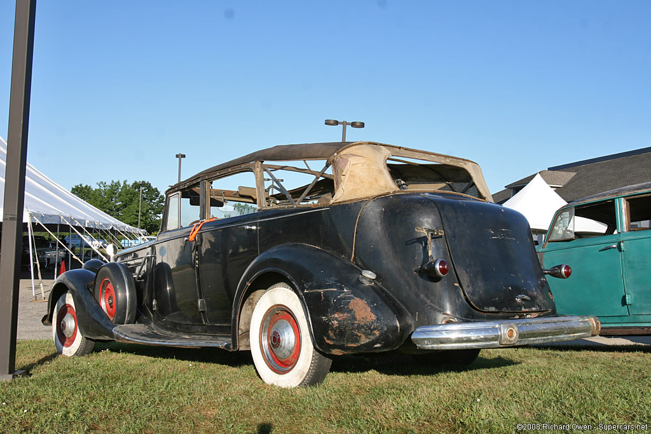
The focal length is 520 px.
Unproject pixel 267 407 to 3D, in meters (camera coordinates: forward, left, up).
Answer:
(3.28, 0.37, -1.21)

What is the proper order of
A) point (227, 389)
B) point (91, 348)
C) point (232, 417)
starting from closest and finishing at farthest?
point (232, 417) → point (227, 389) → point (91, 348)

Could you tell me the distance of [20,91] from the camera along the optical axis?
4.48 m

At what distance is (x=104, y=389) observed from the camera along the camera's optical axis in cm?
387

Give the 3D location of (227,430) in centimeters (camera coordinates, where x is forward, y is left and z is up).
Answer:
(293, 55, -121)

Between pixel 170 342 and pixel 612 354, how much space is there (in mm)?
4587

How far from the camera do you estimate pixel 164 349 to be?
247 inches

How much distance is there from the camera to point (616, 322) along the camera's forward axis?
608cm

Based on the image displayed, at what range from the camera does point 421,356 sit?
504 centimetres

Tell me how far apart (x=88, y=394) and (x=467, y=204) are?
3103mm

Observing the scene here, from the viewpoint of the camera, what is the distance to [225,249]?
4.75 metres

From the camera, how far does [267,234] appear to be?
439 cm

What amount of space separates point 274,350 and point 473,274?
158 centimetres

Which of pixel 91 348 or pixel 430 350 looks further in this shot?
pixel 91 348

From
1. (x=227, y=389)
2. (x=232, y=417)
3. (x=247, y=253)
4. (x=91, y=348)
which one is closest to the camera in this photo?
(x=232, y=417)

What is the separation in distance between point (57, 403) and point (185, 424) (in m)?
1.07

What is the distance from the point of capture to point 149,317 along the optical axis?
5750 mm

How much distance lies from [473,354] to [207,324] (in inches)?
99.4

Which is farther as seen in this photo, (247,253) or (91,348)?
(91,348)

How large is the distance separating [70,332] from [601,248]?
20.8 ft

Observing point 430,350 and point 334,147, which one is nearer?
point 430,350

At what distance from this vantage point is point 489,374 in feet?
14.2

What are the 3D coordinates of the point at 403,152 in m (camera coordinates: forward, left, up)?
(4.58, -0.69, 0.57)
